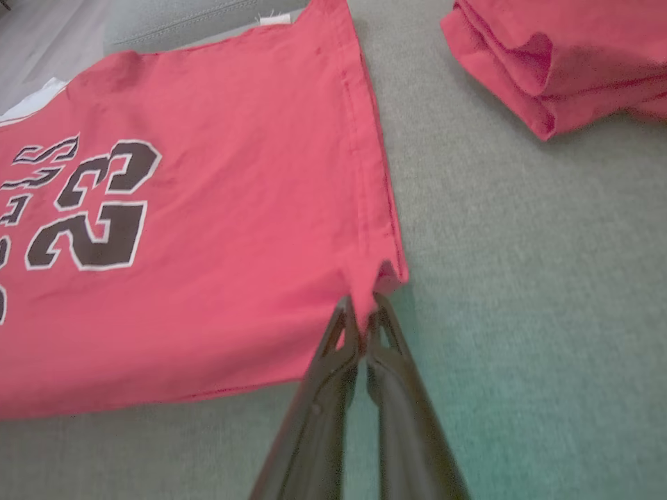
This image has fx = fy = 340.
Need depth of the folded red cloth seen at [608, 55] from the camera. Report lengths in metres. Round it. 0.14 m
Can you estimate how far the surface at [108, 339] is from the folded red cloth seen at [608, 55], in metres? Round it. 0.26 m
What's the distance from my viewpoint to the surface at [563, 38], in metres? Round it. 0.14 m
